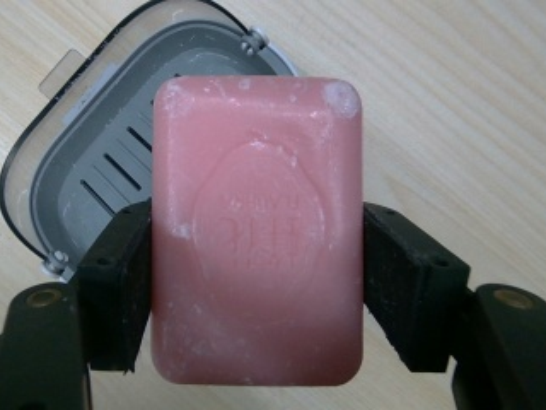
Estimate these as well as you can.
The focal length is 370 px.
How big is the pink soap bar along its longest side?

6.9 cm.

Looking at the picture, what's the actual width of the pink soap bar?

4.7 cm.

